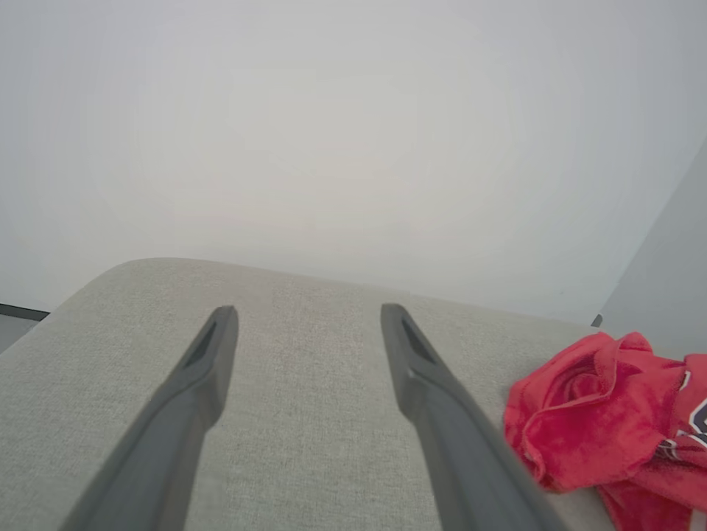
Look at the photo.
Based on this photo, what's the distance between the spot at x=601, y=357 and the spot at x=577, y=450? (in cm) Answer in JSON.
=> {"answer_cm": 7.0}
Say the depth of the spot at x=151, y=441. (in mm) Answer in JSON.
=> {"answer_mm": 60}
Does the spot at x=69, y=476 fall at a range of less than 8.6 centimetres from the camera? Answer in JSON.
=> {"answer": false}
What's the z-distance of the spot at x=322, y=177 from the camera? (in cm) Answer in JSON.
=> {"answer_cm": 65.1}
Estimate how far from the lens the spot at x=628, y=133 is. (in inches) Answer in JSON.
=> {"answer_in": 24.3}
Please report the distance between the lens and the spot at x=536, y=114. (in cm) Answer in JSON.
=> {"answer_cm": 59.9}
